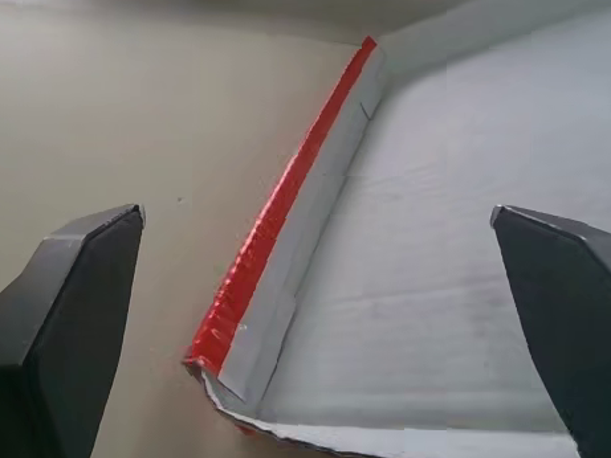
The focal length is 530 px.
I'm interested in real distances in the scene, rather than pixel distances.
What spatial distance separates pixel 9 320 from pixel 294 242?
0.109 meters

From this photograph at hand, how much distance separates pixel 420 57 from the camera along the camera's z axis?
0.250m

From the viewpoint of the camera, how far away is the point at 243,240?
16.4 cm

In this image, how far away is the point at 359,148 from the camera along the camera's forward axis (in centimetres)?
21.7

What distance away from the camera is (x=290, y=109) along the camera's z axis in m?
0.222

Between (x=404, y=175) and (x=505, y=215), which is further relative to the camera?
(x=404, y=175)

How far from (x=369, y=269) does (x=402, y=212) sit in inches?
1.10

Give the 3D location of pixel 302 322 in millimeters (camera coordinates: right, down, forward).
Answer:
(-1, 27, 153)

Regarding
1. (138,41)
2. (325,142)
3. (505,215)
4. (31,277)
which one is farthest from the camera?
(138,41)

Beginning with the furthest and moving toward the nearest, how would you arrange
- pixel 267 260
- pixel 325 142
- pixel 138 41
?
pixel 138 41 → pixel 325 142 → pixel 267 260

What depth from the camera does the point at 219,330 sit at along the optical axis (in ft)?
0.425

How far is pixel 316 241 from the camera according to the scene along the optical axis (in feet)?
0.575

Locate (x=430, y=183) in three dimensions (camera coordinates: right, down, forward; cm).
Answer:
(4.4, -1.6, 18.6)

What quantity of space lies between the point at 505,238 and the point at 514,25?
0.541ft

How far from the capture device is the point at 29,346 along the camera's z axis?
59 mm

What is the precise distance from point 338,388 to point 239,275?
3.9 cm

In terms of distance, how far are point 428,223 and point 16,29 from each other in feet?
0.774

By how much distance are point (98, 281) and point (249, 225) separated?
0.092 meters

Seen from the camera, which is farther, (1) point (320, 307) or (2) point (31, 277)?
(1) point (320, 307)

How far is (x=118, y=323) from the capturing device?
8.7 cm

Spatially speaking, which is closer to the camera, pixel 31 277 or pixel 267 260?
pixel 31 277

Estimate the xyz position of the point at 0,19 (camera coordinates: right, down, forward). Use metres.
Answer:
(-0.166, -0.115, 0.268)

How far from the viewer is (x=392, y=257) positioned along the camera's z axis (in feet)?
0.536
